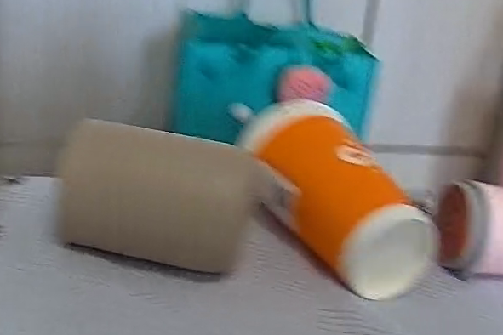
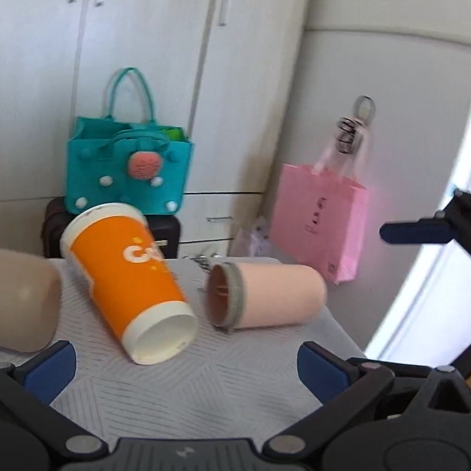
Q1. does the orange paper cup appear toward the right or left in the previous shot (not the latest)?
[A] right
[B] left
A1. A

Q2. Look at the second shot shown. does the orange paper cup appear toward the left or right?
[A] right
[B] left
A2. B

